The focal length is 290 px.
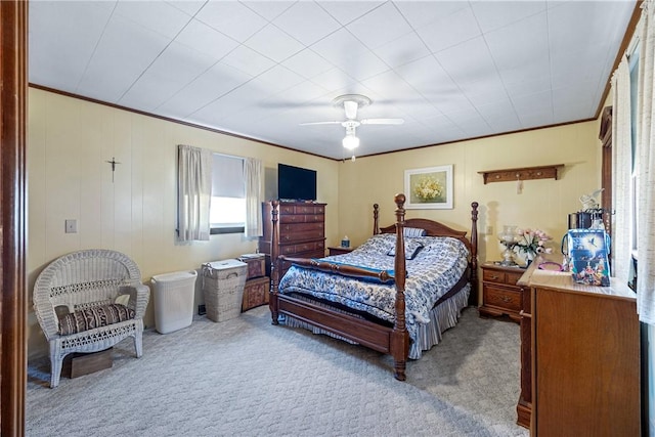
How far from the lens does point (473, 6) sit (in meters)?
1.64

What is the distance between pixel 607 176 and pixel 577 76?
3.79ft

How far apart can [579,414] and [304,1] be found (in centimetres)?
264

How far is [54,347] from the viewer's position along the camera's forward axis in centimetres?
232

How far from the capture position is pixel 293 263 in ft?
11.5

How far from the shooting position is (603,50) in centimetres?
205

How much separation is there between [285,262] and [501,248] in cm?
308

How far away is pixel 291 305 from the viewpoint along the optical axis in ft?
10.9

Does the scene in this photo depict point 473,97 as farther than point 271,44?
Yes

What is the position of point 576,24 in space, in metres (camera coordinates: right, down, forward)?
(1.54, -1.20, 1.78)

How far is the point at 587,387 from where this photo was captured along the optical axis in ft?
4.79

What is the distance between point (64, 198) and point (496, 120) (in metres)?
4.90

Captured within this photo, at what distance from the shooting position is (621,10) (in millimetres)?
1651

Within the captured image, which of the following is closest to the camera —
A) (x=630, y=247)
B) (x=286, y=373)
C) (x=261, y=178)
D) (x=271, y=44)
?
(x=630, y=247)

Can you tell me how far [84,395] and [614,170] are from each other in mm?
4110

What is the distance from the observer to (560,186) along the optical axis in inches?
147

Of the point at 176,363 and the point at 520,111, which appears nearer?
the point at 176,363

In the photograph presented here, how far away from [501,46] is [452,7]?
627mm

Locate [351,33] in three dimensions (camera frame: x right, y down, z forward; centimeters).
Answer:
(16, -121, 188)

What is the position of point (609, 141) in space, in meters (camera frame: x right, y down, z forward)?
(2.61, -0.71, 2.67)

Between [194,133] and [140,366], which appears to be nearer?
[140,366]

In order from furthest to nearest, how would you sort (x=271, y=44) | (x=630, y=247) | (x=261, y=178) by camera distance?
(x=261, y=178), (x=271, y=44), (x=630, y=247)

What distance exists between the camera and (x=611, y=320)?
1.42m
